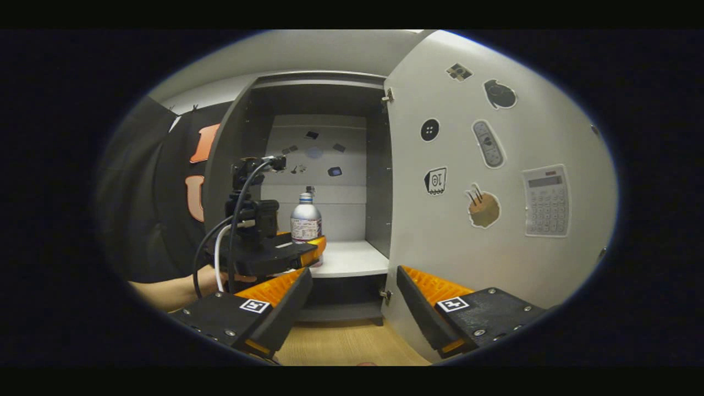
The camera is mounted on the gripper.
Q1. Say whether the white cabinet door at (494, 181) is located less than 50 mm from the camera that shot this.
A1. no

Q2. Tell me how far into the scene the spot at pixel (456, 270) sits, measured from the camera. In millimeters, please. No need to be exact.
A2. around 165 mm

